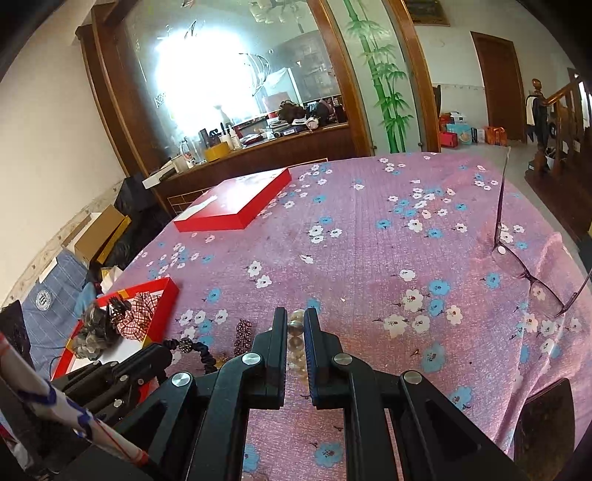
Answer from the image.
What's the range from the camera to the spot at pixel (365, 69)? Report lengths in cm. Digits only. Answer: 58.6
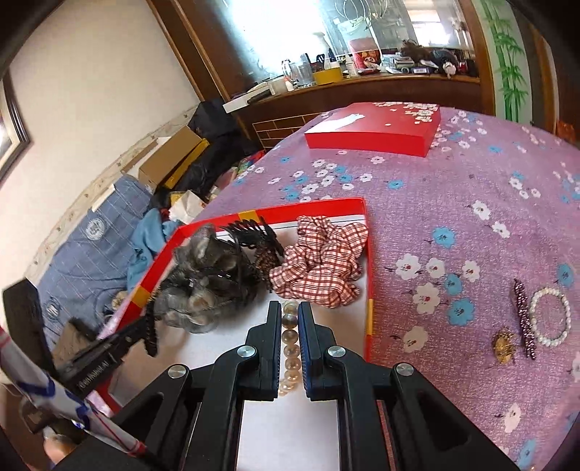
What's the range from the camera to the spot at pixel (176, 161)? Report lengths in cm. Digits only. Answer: 90.9
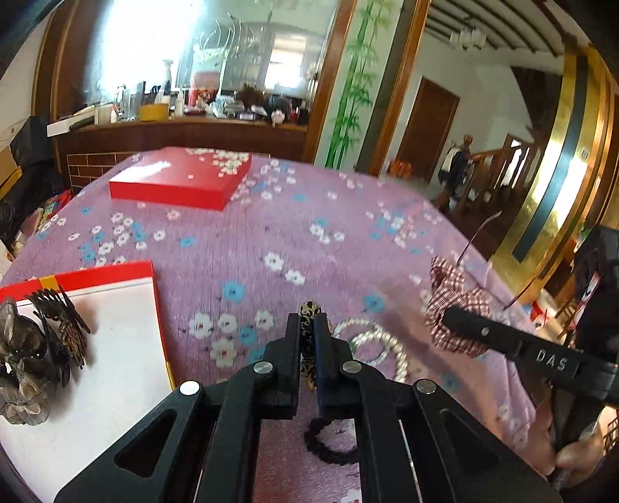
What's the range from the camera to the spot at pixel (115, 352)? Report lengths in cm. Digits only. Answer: 13.9
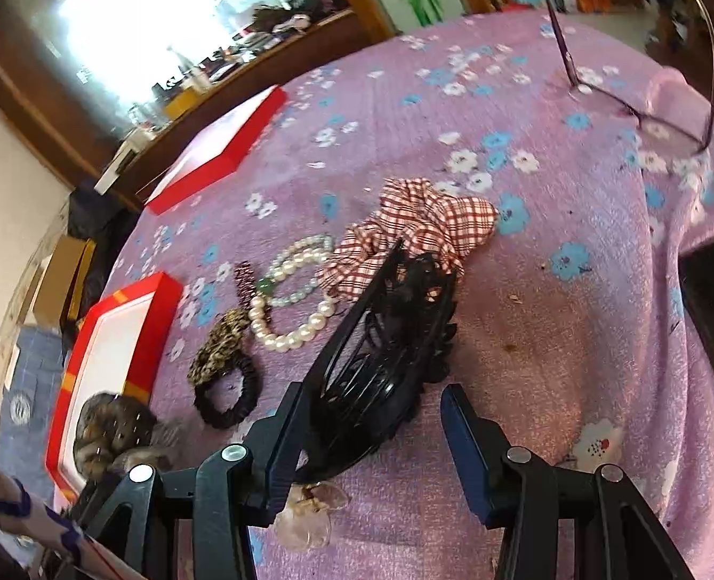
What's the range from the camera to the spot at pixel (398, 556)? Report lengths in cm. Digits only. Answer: 10.3
